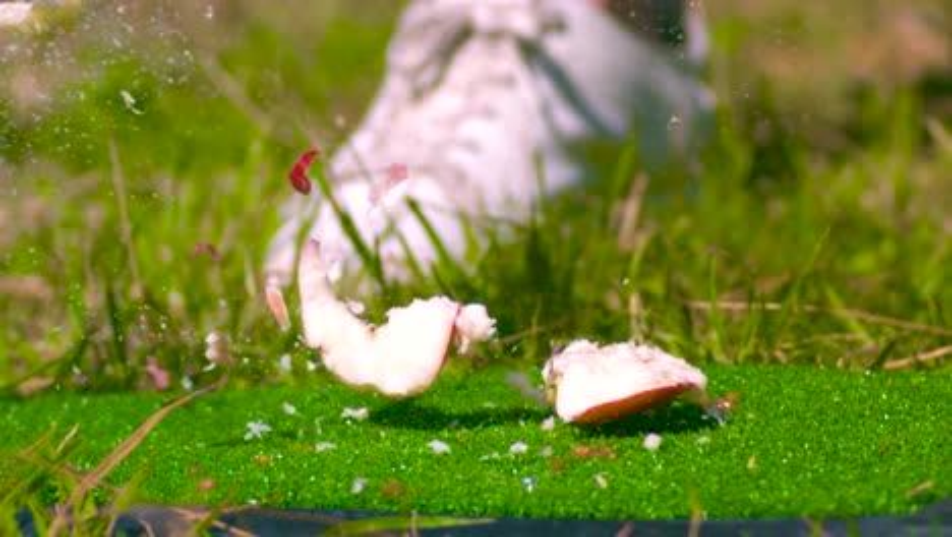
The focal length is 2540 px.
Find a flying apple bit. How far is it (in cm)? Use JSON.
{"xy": [389, 342], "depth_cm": 77.3}
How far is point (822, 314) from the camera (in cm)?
96.5
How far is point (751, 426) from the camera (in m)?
0.754
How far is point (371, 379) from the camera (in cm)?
77.7
